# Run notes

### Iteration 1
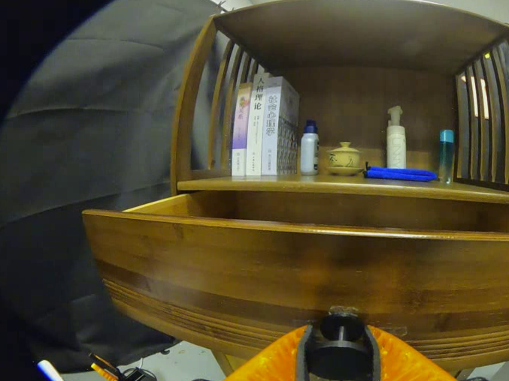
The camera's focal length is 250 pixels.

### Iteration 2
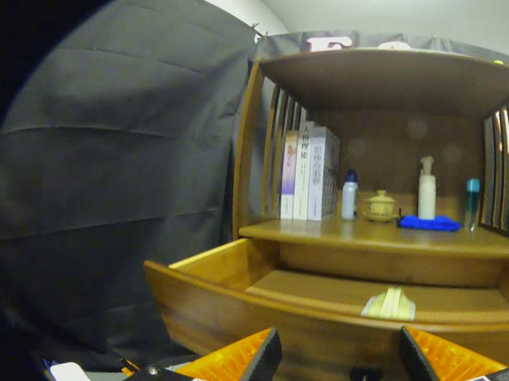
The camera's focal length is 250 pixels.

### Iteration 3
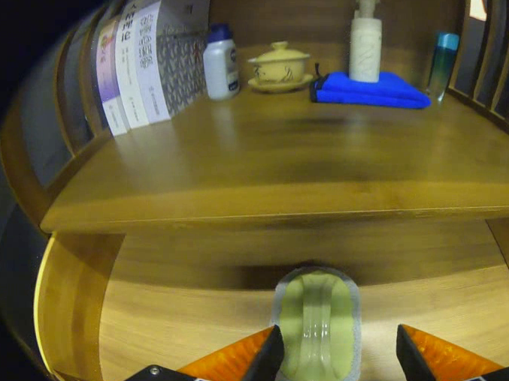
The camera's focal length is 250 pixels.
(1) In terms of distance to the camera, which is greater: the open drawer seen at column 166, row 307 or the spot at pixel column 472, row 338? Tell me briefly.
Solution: The open drawer seen at column 166, row 307.
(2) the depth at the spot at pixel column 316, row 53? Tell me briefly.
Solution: Roughly 33.9 cm.
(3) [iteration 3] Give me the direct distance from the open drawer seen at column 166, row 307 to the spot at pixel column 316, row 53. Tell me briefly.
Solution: It's about 44.2 cm.
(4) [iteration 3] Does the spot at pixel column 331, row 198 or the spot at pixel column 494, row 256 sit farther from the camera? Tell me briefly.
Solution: The spot at pixel column 494, row 256 is deeper.
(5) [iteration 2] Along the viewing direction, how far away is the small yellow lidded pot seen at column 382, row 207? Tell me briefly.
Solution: I'd say 50.2 cm.
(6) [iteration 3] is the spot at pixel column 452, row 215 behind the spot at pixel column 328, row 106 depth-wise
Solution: no
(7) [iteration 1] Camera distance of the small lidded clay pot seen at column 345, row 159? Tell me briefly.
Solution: Maybe 48.2 cm.
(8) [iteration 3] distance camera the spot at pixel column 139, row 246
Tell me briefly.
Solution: Around 27.8 cm.
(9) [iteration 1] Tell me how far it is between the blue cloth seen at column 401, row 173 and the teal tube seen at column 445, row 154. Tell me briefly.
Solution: Straight line: 15.1 cm.
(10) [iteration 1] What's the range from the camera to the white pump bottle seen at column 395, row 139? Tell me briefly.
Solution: Its depth is about 46.7 cm.
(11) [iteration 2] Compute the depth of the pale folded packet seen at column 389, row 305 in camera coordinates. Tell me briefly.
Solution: Around 24.5 cm.
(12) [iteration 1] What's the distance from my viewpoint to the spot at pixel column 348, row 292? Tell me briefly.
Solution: Close to 11.9 cm.
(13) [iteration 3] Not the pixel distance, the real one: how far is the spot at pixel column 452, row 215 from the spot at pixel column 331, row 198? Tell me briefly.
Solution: Straight line: 7.2 cm.
